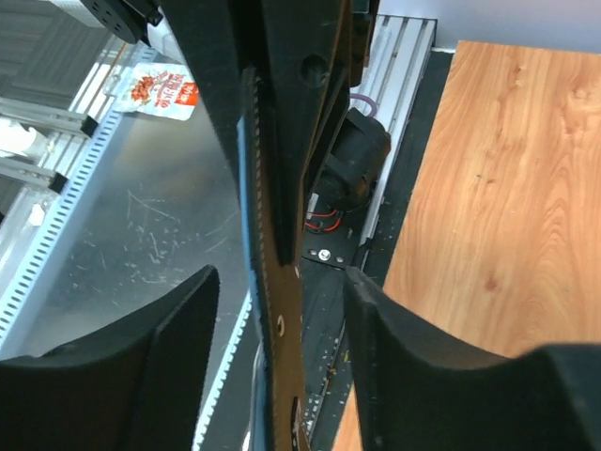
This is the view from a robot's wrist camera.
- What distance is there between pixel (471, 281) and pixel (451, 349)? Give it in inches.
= 16.9
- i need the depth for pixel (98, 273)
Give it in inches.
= 22.9
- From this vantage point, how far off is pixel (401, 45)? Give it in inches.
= 23.9
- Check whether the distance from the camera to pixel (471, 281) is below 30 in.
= Yes
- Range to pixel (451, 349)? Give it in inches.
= 2.9
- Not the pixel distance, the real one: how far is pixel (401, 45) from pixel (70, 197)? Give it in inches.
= 22.5
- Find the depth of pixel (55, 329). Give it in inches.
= 22.4
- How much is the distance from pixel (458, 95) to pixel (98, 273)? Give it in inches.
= 22.4
